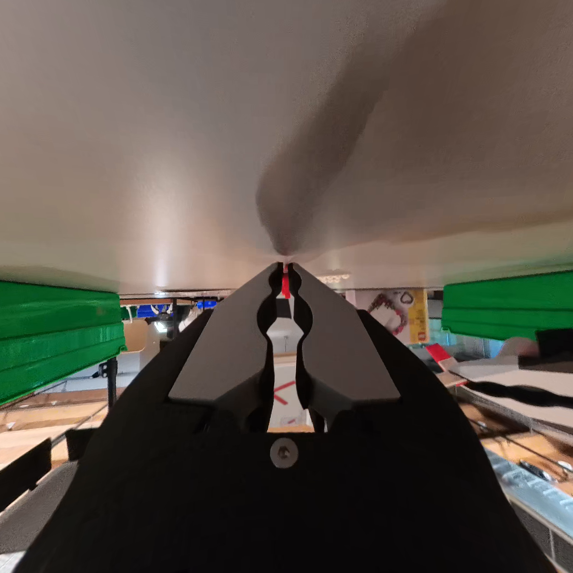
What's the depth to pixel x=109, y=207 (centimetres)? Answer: 7.3
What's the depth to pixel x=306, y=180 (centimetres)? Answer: 6.2
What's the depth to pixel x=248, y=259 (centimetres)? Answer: 16.4
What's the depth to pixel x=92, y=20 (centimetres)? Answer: 2.6
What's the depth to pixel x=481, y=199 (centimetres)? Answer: 7.7
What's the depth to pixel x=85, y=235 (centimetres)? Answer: 10.0
